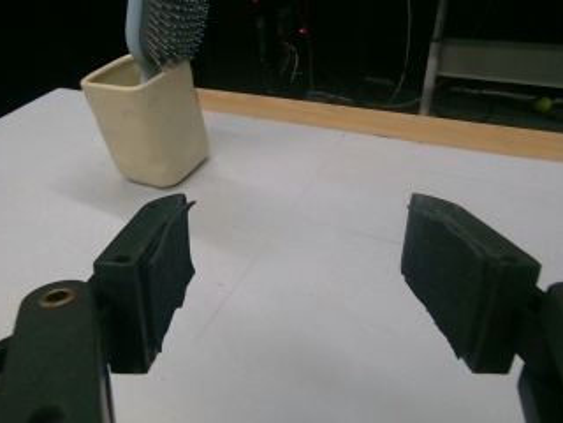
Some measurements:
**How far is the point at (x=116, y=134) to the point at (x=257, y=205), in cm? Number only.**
14.5

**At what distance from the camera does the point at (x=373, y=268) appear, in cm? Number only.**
27.9

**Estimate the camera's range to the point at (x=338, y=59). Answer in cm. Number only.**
176.0

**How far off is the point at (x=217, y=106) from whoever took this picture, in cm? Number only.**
56.1

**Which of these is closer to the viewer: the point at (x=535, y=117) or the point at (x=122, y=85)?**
point at (x=122, y=85)

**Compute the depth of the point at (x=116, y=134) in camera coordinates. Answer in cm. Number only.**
34.5

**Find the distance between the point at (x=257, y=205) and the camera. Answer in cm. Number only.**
34.6

